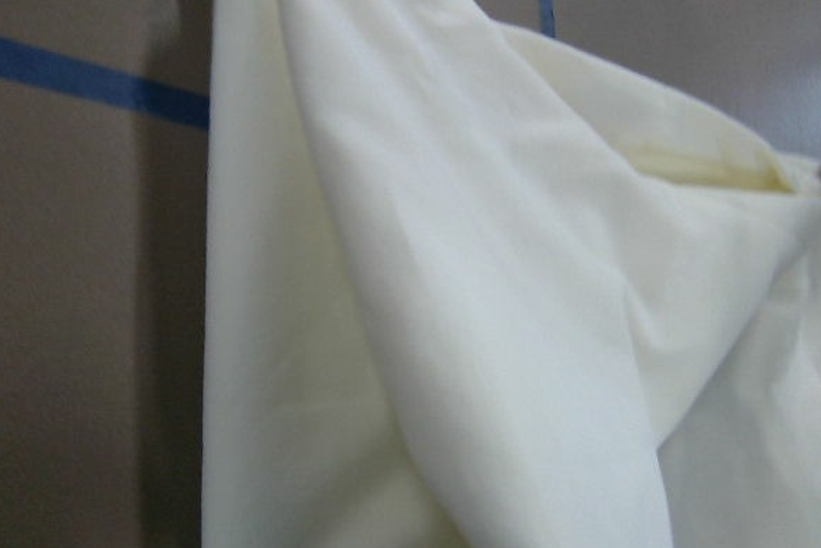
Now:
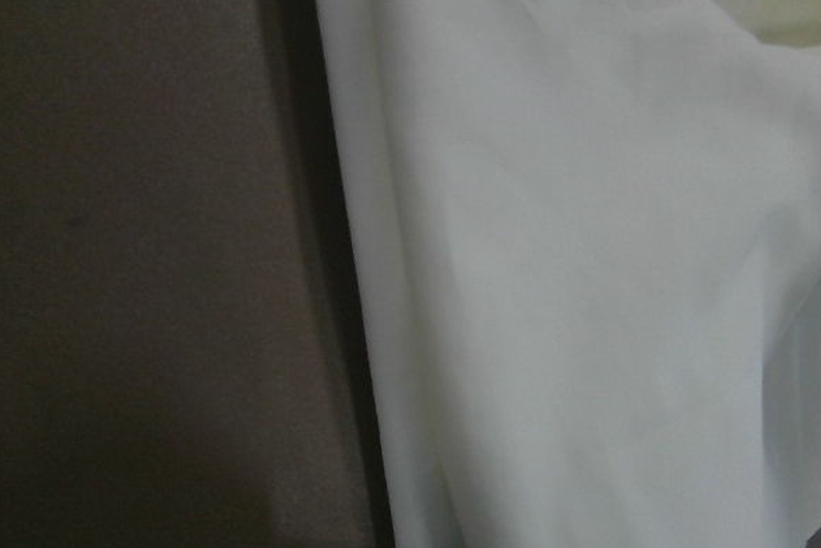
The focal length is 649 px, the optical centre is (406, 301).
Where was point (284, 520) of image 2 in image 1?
out of view
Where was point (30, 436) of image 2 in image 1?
out of view
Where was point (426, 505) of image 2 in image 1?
out of view
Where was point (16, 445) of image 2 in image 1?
out of view
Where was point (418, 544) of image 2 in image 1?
out of view
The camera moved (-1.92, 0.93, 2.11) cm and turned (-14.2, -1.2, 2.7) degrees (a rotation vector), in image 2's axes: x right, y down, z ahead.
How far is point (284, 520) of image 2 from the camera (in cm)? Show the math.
In image 1: out of view, so can't triangulate
Estimated depth ≈ 14.6 cm
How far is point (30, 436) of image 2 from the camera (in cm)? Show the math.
In image 1: out of view, so can't triangulate
Estimated depth ≈ 11.7 cm
